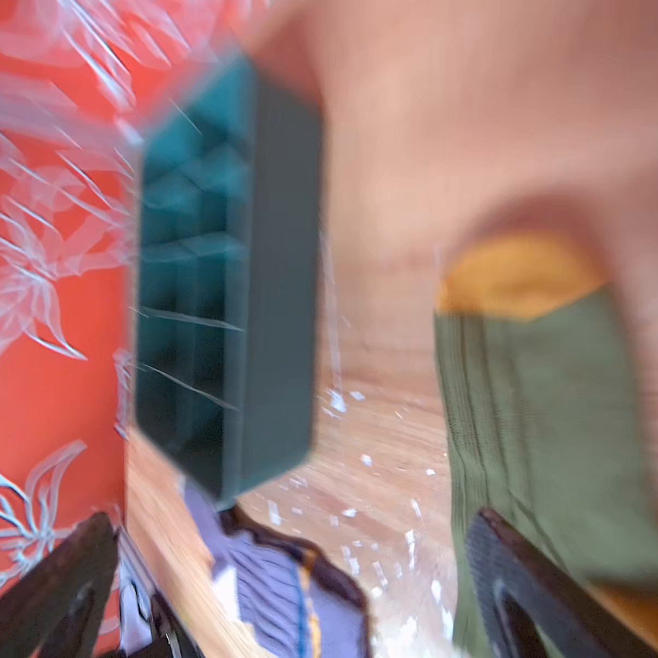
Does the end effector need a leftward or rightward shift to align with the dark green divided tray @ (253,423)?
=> Easy: left.
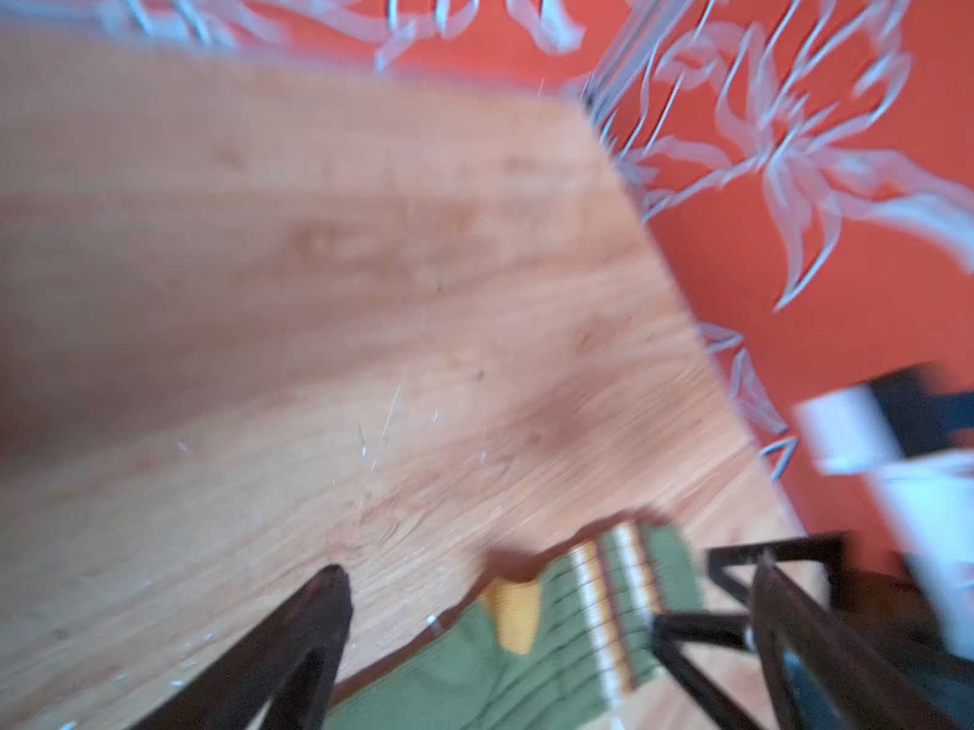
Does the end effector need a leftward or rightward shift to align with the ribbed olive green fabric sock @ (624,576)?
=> Easy: right.
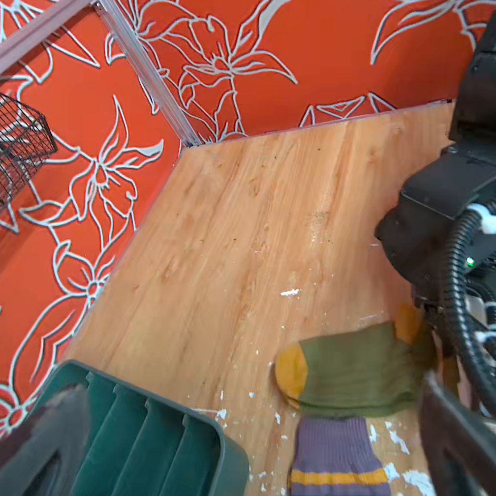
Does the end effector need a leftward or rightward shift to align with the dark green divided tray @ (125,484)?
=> Easy: left.
